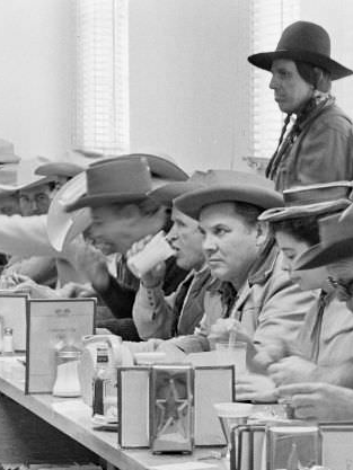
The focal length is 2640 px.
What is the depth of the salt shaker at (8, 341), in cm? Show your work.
Endpoints: (8, 328), (8, 353)
True size ≈ 8.8 cm
Size in the image = 353 − 328 = 25 px
Depth = focal length × true size / size in the image = 2640 × 8.8 / 25 = 929.3 cm
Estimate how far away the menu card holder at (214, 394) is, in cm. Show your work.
Endpoints: (214, 365), (214, 447)
True size ≈ 18.6 cm
Size in the image = 447 − 365 = 82 px
Depth = focal length × true size / size in the image = 2640 × 18.6 / 82 = 598.8 cm
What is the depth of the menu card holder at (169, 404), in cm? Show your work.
Endpoints: (172, 365), (172, 454)
True size ≈ 20.0 cm
Size in the image = 454 − 365 = 89 px
Depth = focal length × true size / size in the image = 2640 × 20.0 / 89 = 593.3 cm
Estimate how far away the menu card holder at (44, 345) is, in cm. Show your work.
Endpoints: (50, 299), (50, 393)
True size ≈ 27.6 cm
Size in the image = 393 − 299 = 94 px
Depth = focal length × true size / size in the image = 2640 × 27.6 / 94 = 775.1 cm
